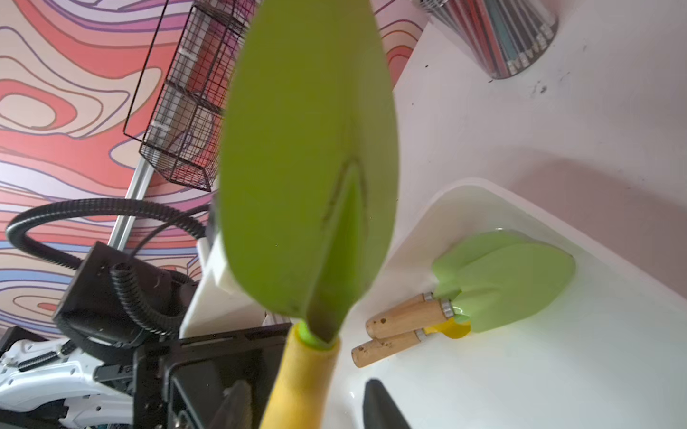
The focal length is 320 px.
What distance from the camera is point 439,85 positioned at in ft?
1.778

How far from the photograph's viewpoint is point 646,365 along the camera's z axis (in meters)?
0.239

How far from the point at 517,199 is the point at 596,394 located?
0.140m

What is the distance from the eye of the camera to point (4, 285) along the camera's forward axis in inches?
21.14

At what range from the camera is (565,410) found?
0.263 metres

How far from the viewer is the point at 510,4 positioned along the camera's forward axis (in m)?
0.369

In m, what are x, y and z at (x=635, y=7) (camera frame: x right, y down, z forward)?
(0.273, -0.182, 0.340)

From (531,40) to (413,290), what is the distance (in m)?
0.301

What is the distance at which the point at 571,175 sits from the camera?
1.076 ft

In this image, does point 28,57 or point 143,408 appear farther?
point 28,57

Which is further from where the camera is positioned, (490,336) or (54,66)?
(54,66)

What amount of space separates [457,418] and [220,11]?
63.4 centimetres

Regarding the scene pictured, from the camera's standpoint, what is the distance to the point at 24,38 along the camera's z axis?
447 mm

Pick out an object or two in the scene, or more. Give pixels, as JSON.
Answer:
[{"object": "blade", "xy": [309, 153]}]

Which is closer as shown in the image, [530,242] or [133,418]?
[133,418]

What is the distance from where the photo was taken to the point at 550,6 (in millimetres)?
419

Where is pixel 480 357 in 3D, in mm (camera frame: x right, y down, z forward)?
(130, 129, 327)

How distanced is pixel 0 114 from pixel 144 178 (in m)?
0.235
